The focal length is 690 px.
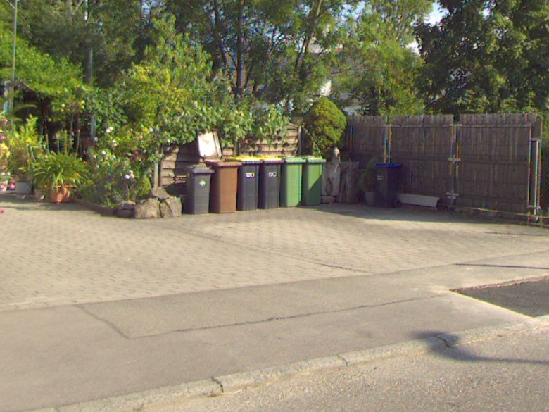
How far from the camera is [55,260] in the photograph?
339 inches

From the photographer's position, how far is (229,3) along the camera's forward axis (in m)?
27.6

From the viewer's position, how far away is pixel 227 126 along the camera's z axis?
14700mm

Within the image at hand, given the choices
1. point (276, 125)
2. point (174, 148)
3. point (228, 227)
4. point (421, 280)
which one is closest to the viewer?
point (421, 280)

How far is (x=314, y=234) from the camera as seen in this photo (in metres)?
11.0

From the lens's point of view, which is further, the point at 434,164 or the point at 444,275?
the point at 434,164

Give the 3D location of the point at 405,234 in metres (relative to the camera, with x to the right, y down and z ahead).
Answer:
(2.09, 0.43, 11.20)

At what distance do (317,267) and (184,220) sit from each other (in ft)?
15.1

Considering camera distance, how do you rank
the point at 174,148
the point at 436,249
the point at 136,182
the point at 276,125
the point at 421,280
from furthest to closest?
1. the point at 276,125
2. the point at 174,148
3. the point at 136,182
4. the point at 436,249
5. the point at 421,280

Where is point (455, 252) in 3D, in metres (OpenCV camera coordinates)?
(2.44, 0.60, 9.49)

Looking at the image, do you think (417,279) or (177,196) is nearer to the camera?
(417,279)

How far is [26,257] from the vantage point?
8991 millimetres

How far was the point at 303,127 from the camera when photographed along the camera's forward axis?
16.4m

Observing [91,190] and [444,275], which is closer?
[444,275]

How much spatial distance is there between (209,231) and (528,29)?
49.3 ft

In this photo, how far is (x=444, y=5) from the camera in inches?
861

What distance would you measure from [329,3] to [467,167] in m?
15.4

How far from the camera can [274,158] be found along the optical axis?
575 inches

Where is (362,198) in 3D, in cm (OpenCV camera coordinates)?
(202, -17, 1604)

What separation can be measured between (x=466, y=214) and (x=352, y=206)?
237 cm

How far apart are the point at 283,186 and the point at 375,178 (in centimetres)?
204

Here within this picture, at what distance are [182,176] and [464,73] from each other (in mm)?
10861

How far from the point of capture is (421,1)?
3473 centimetres
